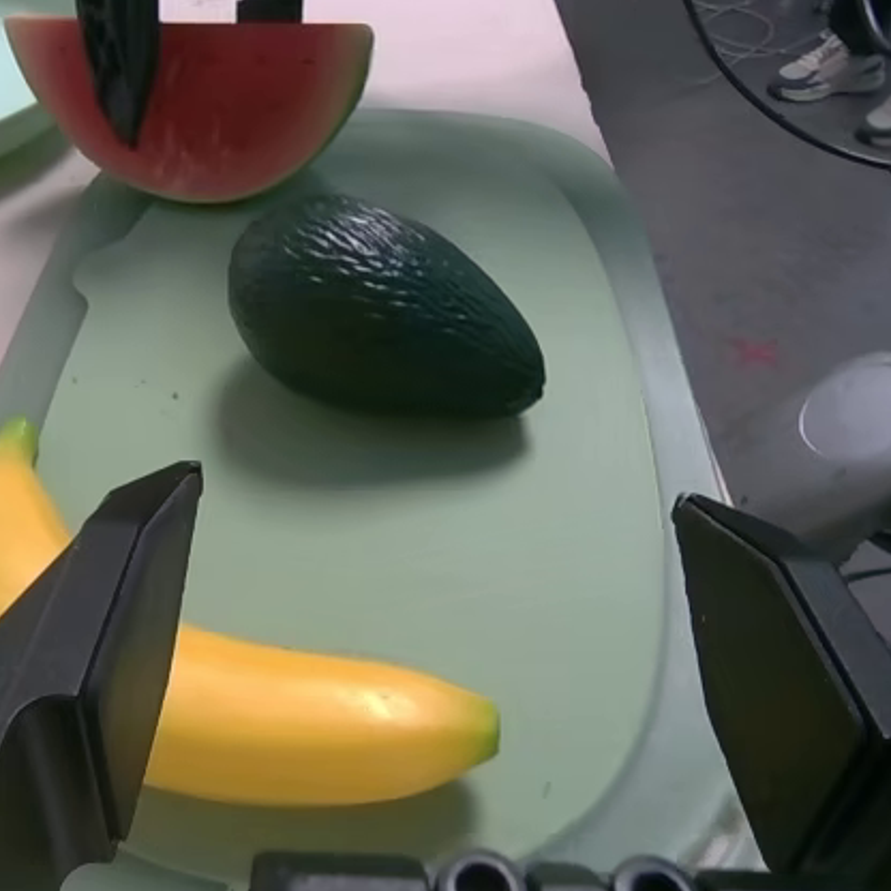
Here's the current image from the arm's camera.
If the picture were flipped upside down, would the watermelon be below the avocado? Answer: yes
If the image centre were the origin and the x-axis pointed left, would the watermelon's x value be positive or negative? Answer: positive
